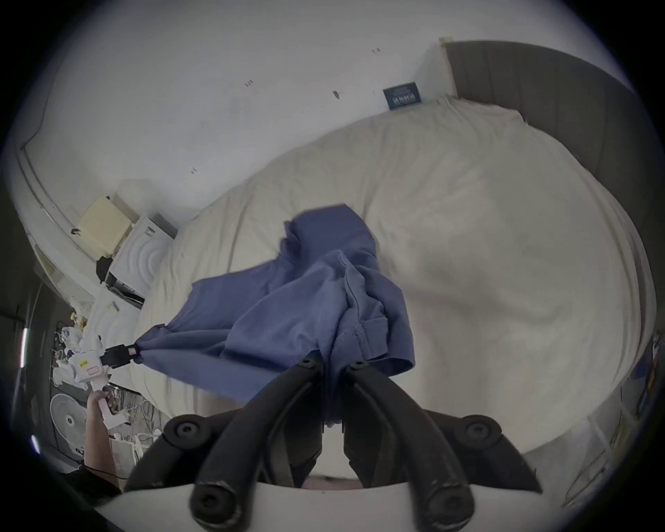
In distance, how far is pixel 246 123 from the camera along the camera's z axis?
807 millimetres

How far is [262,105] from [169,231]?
1.314 m

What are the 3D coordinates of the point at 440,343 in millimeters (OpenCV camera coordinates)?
(136, 96, 212)

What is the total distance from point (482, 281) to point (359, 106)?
99.1cm

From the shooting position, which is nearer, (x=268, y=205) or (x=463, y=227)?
(x=463, y=227)

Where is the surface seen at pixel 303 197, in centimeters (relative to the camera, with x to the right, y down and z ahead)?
(-8.2, -19.5, 53.3)

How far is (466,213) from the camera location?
0.919 feet

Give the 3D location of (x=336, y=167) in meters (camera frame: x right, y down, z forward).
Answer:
(0.013, -0.306, 0.559)

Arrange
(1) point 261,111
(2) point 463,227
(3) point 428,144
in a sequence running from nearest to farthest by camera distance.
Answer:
(2) point 463,227, (3) point 428,144, (1) point 261,111

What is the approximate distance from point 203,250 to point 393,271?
2.419ft

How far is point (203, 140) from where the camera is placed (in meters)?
0.838

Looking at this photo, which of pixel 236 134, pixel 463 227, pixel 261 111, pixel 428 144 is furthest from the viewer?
pixel 236 134

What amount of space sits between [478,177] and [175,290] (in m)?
1.030

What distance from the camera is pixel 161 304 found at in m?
0.652

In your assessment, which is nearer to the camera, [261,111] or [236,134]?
[261,111]

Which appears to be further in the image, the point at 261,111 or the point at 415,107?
the point at 261,111

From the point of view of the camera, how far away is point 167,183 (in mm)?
1018

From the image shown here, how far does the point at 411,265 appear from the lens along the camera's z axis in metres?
0.285

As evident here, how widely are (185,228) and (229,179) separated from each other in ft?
1.592

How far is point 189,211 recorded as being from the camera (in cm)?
124.8

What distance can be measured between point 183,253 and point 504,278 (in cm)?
118.8

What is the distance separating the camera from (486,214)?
10.21 inches

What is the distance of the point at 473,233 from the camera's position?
258 mm
